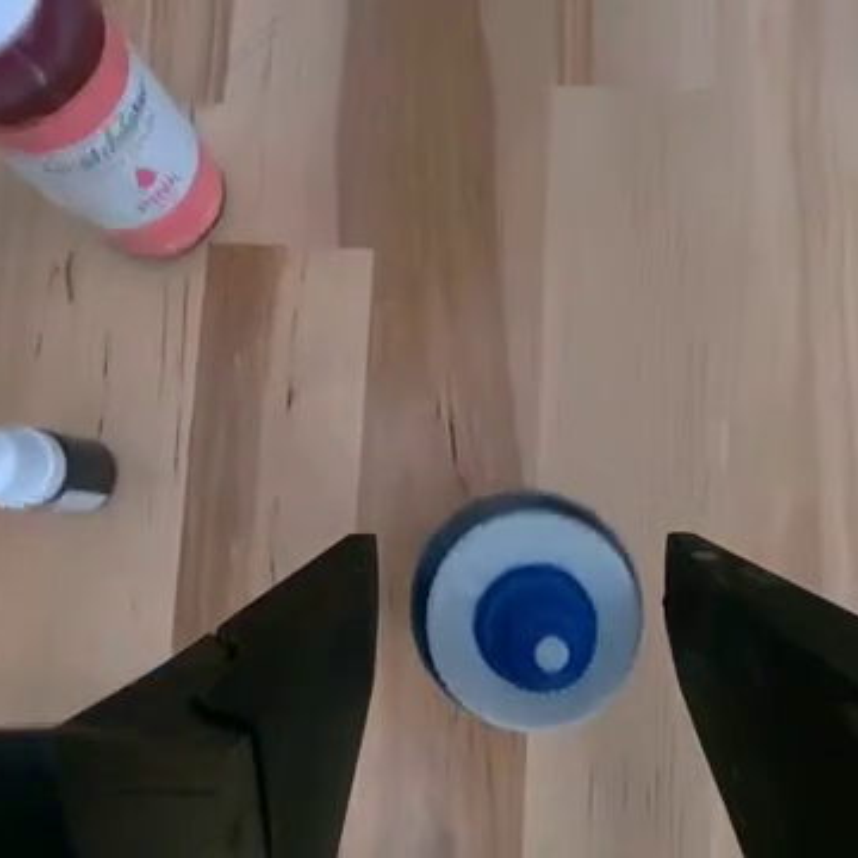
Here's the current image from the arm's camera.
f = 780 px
Prompt: Test item: indicate whether the pink-tipped bottle at column 22, row 63 is located left or right of the gripper.
Response: left

